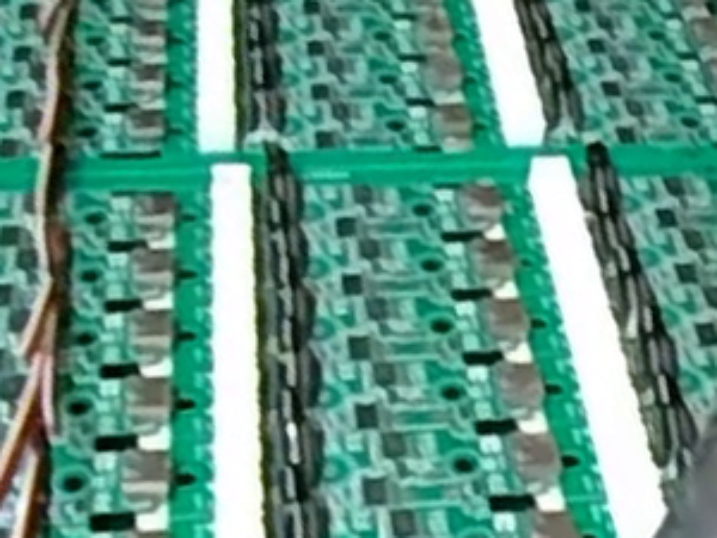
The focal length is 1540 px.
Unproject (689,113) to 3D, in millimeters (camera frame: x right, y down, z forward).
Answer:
(71, -33, 328)

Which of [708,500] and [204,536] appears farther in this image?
[204,536]

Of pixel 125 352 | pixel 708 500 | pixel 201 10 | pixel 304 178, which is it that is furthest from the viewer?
pixel 201 10

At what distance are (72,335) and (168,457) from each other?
34 mm

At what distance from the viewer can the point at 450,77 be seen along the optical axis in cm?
33.1

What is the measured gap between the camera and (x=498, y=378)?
0.882ft

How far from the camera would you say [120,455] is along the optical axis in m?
0.25

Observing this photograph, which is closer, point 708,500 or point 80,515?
point 708,500

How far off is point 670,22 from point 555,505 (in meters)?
0.14

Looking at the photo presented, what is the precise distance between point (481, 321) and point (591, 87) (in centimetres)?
7.6

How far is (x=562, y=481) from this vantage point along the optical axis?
0.25 metres

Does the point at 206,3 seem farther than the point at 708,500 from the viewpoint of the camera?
Yes

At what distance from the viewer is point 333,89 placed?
32.8cm

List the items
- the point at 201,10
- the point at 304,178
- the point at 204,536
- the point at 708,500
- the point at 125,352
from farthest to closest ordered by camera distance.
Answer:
the point at 201,10
the point at 304,178
the point at 125,352
the point at 204,536
the point at 708,500

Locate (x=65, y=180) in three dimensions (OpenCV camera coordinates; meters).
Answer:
(-0.057, -0.017, 0.304)

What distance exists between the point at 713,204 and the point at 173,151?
0.11 metres

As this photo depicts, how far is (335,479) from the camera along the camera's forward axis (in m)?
0.25

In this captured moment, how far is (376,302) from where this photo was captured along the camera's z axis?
28.3 cm

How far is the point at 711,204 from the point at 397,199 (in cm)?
6.3

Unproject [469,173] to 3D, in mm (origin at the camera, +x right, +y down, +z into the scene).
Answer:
(23, -19, 310)

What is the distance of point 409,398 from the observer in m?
0.27

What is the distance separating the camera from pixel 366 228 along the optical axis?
299mm

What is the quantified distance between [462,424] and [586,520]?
27mm
